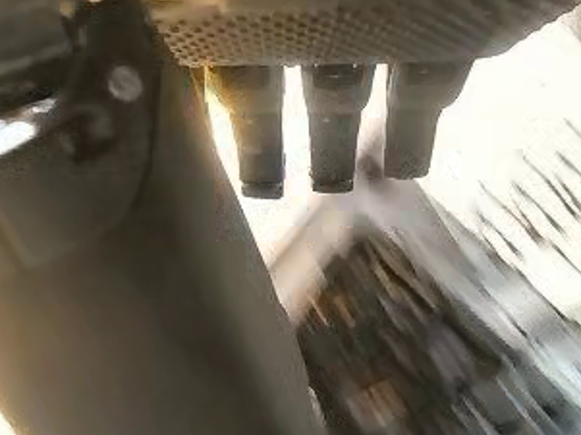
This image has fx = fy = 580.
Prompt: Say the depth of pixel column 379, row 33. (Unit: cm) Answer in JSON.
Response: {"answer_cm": 7.5}

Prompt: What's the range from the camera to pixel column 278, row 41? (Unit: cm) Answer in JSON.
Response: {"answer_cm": 8.3}

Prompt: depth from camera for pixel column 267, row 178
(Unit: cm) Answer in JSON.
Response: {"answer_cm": 14.7}

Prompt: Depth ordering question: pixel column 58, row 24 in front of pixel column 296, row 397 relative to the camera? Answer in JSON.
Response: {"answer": true}

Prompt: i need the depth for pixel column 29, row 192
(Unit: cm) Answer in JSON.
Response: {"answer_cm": 5.2}

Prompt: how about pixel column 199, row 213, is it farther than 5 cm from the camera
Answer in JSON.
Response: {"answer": true}

